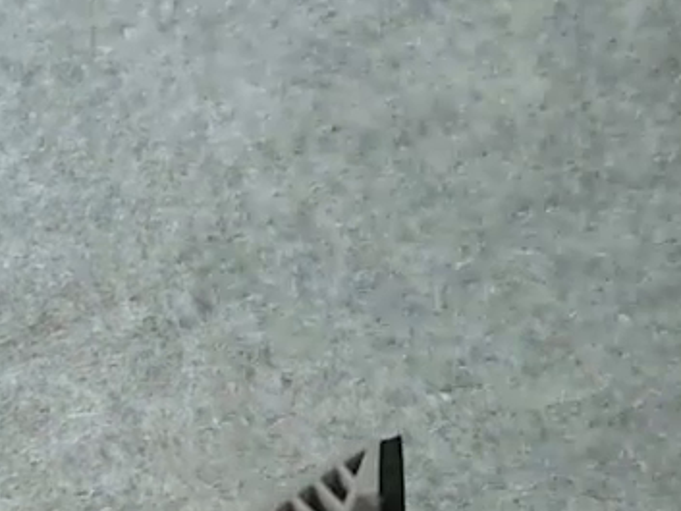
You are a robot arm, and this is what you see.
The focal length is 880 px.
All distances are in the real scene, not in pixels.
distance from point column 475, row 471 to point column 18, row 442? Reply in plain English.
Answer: roughly 15.2 centimetres
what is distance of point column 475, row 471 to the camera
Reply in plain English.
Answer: Approximately 27.3 centimetres.
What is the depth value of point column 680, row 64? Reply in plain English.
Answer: Roughly 26.4 centimetres from the viewpoint.
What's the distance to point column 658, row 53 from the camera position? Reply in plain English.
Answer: The camera is 26.5 centimetres from point column 658, row 53.
